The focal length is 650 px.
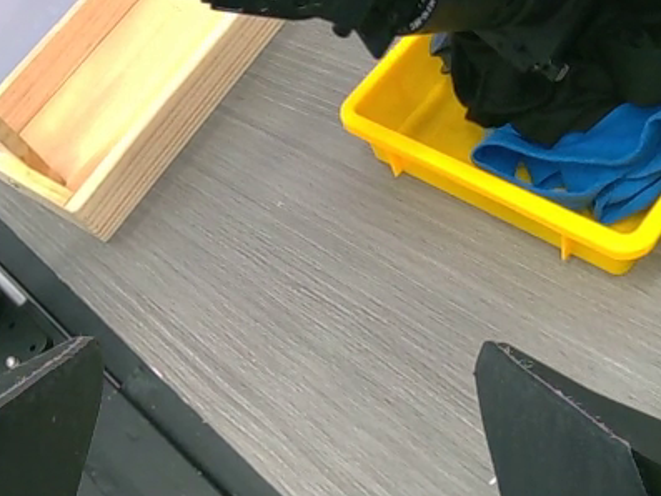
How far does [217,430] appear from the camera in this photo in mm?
472

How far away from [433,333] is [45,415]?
37.0 cm

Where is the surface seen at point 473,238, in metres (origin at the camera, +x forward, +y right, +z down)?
(0.491, 0.106, -0.006)

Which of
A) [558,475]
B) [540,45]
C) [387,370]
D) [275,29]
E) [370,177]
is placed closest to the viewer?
[558,475]

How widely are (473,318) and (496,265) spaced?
0.045 meters

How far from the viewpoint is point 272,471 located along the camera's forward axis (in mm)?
444

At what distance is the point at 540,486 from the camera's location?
0.363 ft

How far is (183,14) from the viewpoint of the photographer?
74.6 centimetres

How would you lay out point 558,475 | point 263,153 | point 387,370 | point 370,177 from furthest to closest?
point 263,153, point 370,177, point 387,370, point 558,475

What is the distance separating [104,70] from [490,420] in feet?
2.332

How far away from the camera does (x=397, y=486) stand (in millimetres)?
415

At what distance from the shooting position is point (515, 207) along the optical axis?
1.409ft

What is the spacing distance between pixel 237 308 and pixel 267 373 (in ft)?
0.212

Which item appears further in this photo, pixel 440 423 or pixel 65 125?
pixel 65 125

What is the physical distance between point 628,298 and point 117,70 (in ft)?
1.896

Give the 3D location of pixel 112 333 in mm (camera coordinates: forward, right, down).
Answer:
(550, -188, 74)

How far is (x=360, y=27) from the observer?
1.017 ft

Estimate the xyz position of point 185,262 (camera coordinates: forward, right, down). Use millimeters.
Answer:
(563, -126, 12)

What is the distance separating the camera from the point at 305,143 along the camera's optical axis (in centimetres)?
59.2

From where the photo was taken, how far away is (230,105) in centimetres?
64.8

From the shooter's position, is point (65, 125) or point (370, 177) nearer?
point (370, 177)

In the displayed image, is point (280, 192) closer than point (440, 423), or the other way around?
point (440, 423)

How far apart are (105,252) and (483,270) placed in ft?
1.127
